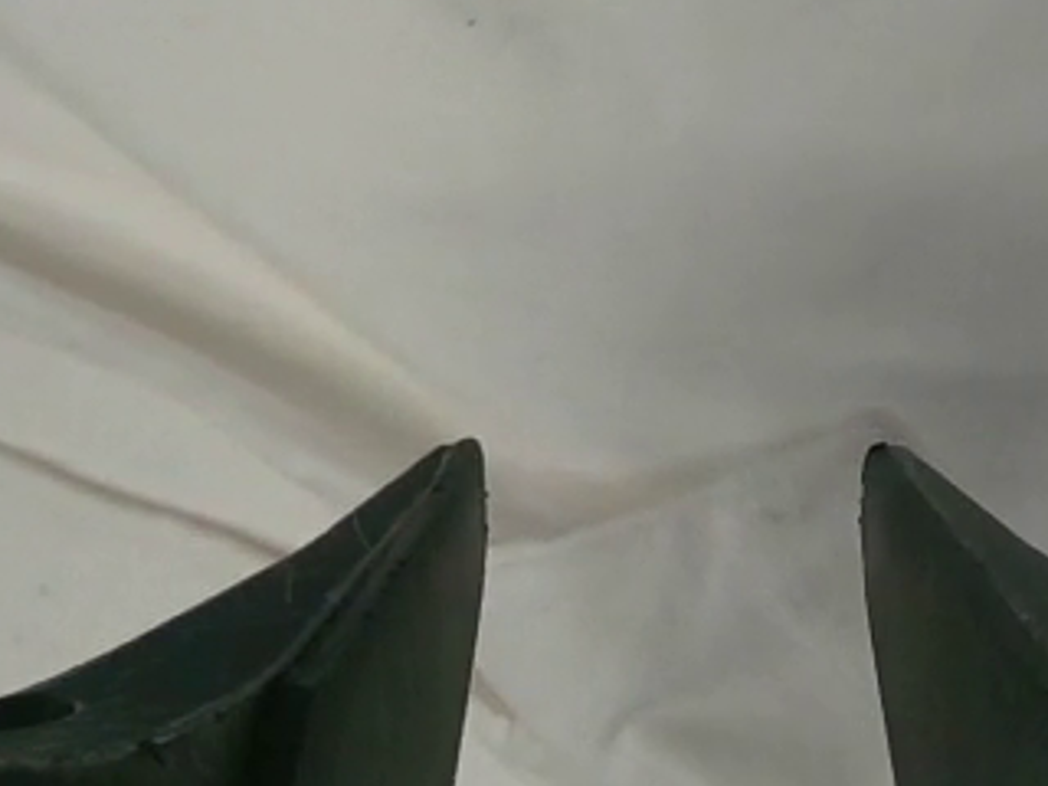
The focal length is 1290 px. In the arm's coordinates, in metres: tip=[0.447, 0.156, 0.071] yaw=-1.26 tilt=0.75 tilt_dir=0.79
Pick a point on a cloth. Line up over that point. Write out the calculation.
Cloth: pixel (90, 204)
Where the gripper would land: (819, 362)
Error right in the image ≈ -0.150 m
Error up in the image ≈ 0.017 m
Image right, in the arm's axes = (cos(yaw), sin(yaw)) = (cos(-1.26), sin(-1.26)) = (0.306, -0.952)
Image up, in the arm's axes = (-sin(yaw), cos(yaw)) = (0.952, 0.306)
Move = error right × image right + error up × image up = -0.150 × (0.306, -0.952) + 0.017 × (0.952, 0.306) = (-0.030, 0.148) m
New position = tip + move = (0.447, 0.156) + (-0.030, 0.148) = (0.417, 0.304) m
Length of the move = √((-0.030)² + 0.148²) = 0.151 m
Lined up before the move (within 0.02 m)? 0.151 ≥ 0.02, so no
